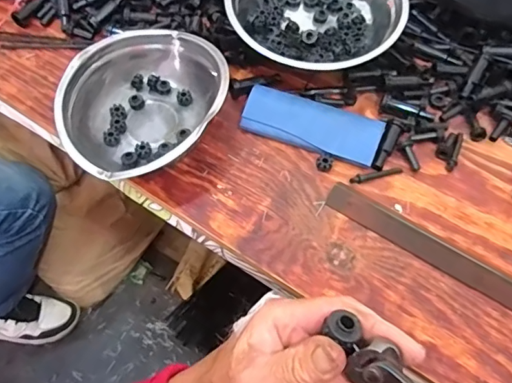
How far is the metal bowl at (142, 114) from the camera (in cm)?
57.1
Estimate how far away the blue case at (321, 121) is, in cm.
56.9
